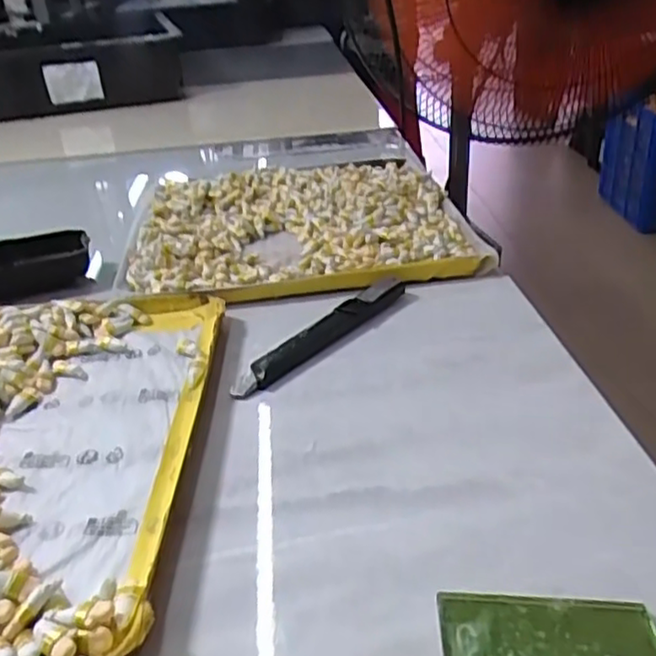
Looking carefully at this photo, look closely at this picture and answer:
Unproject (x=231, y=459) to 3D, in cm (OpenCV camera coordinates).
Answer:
(-4.2, 5.7, 28.9)

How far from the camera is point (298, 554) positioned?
0.24 m

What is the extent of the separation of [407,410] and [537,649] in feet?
0.43

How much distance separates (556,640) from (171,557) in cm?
13.3

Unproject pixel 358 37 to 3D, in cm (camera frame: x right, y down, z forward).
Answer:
(3.3, -31.4, 72.3)

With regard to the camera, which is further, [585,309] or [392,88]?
[585,309]

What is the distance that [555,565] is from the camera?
23.0 centimetres

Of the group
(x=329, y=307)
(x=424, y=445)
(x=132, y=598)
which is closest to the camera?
(x=132, y=598)

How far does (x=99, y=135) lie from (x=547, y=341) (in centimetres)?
77.1

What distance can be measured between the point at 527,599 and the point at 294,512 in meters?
0.09

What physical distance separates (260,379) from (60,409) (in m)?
0.10

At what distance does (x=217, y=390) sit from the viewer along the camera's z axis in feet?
1.08

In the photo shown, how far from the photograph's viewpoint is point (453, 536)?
24.4 cm

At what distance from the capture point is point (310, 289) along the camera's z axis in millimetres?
413

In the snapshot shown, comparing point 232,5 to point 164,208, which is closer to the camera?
point 164,208

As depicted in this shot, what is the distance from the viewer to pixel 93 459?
0.29m

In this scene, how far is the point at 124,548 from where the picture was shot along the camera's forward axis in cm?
24.3

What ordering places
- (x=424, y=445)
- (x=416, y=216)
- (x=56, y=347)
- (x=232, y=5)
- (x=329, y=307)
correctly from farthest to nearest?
(x=232, y=5) > (x=416, y=216) > (x=329, y=307) > (x=56, y=347) > (x=424, y=445)

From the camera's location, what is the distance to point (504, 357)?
347mm

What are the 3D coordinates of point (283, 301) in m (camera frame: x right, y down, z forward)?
(-0.027, -0.016, 0.409)

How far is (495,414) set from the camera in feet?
1.01

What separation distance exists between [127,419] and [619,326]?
1.88m

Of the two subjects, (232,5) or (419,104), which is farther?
(232,5)
